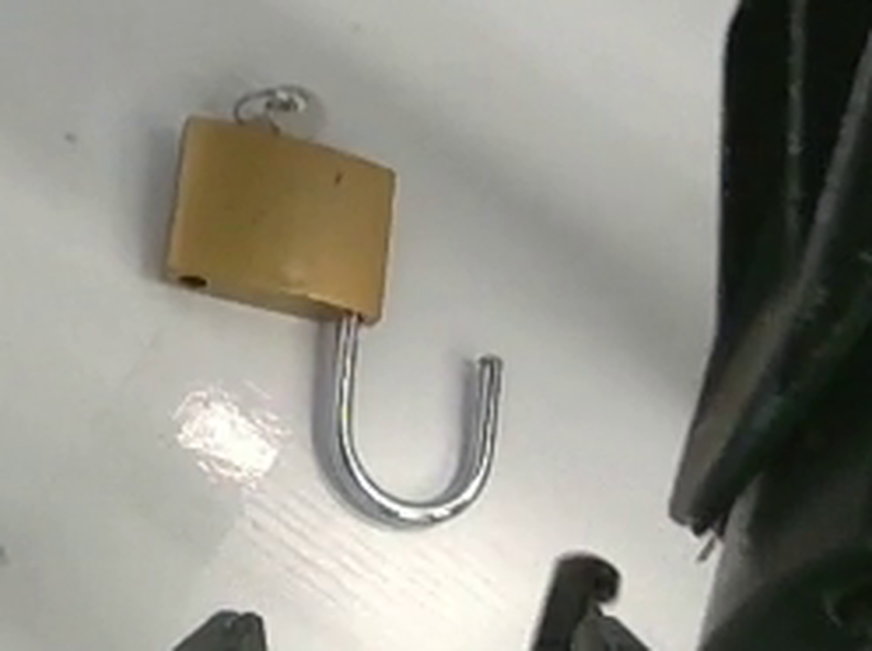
How wide does the lock near (281,222) measure? Give it in cm.
roughly 7 cm
